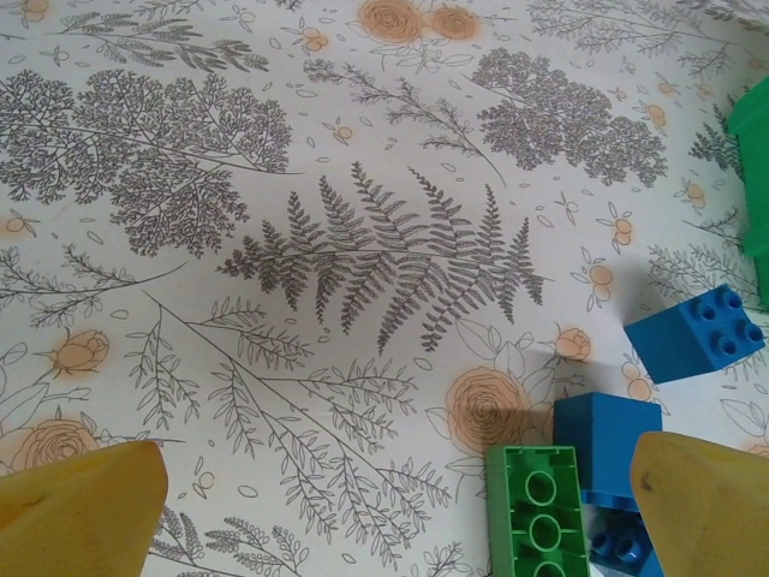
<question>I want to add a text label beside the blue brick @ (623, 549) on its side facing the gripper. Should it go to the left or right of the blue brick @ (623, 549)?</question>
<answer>Left.</answer>
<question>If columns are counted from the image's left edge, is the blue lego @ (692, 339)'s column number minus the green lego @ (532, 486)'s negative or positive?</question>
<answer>Positive.</answer>
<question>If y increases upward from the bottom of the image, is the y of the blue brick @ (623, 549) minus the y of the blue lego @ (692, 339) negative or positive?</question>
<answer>Negative.</answer>
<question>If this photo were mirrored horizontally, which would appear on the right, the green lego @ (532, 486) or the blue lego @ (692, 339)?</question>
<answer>The green lego.</answer>
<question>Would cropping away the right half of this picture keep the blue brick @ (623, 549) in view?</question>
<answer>No.</answer>
